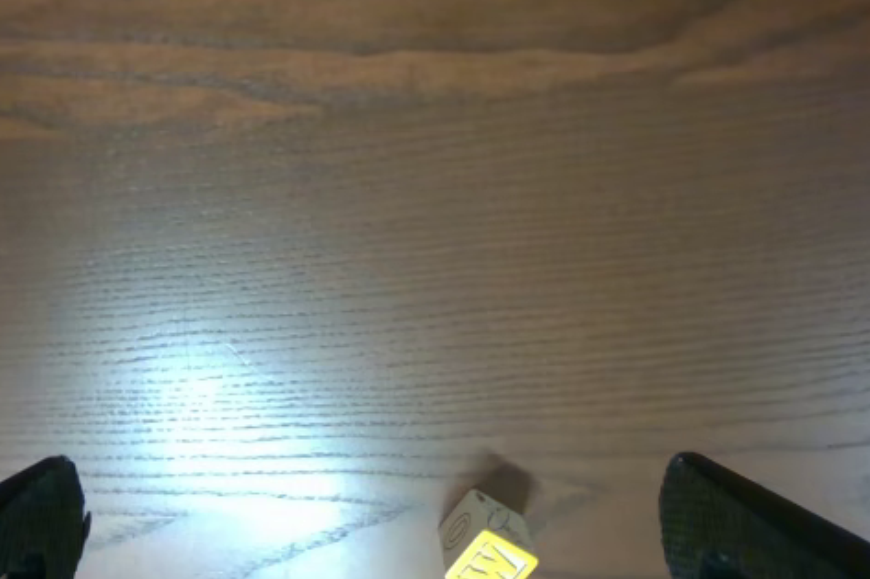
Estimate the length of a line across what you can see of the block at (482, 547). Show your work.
True size ≈ 4.3 cm
Opposite edges: (442, 523), (527, 574)
Size in the image = sqrt((527 - 442)^2 + (574 - 523)^2) = 99 px
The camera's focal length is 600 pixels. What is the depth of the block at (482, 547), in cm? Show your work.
Distance = focal length * true size / size in the image = 600 * 4.3 / 99 = 26.1 cm
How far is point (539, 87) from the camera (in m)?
0.233
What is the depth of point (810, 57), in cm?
23.0
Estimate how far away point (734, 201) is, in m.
0.244
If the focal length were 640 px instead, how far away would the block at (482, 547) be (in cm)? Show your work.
Distance = focal length * true size / size in the image = 640 * 4.3 / 99 = 27.8 cm
